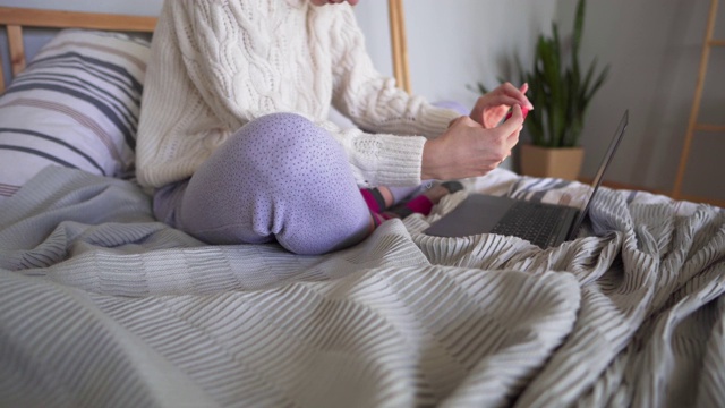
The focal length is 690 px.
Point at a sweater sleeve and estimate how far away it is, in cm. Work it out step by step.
Location: (376, 90)
Opposite edges: (330, 34), (426, 137)
Apparent span = sqrt((426 - 330)^2 + (137 - 34)^2) = 141 px
True span: about 28.8 cm
Depth = focal length * true span / apparent span = 690 * 28.8 / 141 = 140.9 cm
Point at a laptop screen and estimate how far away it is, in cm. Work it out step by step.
Location: (602, 171)
Opposite edges: (571, 238), (629, 111)
Apparent span = sqrt((629 - 571)^2 + (238 - 111)^2) = 140 px
True span: about 22.4 cm
Depth = focal length * true span / apparent span = 690 * 22.4 / 140 = 110.4 cm
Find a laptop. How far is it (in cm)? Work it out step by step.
Location: (523, 212)
Opposite edges: (424, 232), (598, 187)
Apparent span = sqrt((598 - 424)^2 + (232 - 187)^2) = 180 px
True span: about 29.8 cm
Depth = focal length * true span / apparent span = 690 * 29.8 / 180 = 114.2 cm
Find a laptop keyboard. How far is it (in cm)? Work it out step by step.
Location: (531, 222)
Opposite edges: (496, 223), (561, 220)
Apparent span = sqrt((561 - 496)^2 + (223 - 220)^2) = 65 px
True span: about 10.6 cm
Depth = focal length * true span / apparent span = 690 * 10.6 / 65 = 112.5 cm
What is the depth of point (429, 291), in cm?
75.6
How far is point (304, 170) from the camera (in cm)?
94.2
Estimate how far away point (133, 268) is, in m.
0.896
